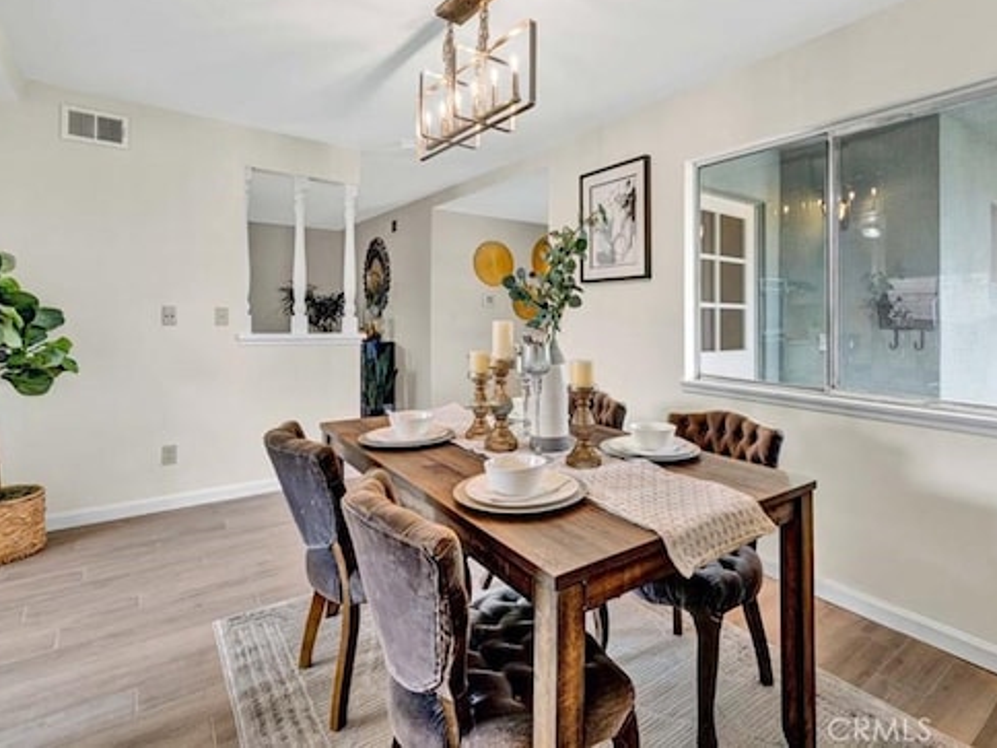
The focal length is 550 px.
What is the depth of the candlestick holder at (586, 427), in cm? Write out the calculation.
Edges: (575, 387), (584, 469)
Actual size ~ 25.2 cm
Size in the image = sqrt((584 - 575)**2 + (469 - 387)**2) = 82 px
Depth = focal length * actual size / size in the image = 550 * 25.2 / 82 = 169.0 cm
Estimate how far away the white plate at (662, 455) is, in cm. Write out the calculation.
Edges: (599, 447), (701, 452)
Actual size ~ 33.6 cm
Size in the image = sqrt((701 - 599)**2 + (452 - 447)**2) = 102 px
Depth = focal length * actual size / size in the image = 550 * 33.6 / 102 = 181.2 cm
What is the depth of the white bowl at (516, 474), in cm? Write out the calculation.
Edges: (484, 466), (547, 466)
Actual size ~ 15.5 cm
Size in the image = 547 - 484 = 63 px
Depth = focal length * actual size / size in the image = 550 * 15.5 / 63 = 135.3 cm
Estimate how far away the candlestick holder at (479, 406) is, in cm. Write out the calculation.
Edges: (484, 373), (476, 439)
Actual size ~ 24.8 cm
Size in the image = sqrt((484 - 476)**2 + (439 - 373)**2) = 66 px
Depth = focal length * actual size / size in the image = 550 * 24.8 / 66 = 206.7 cm
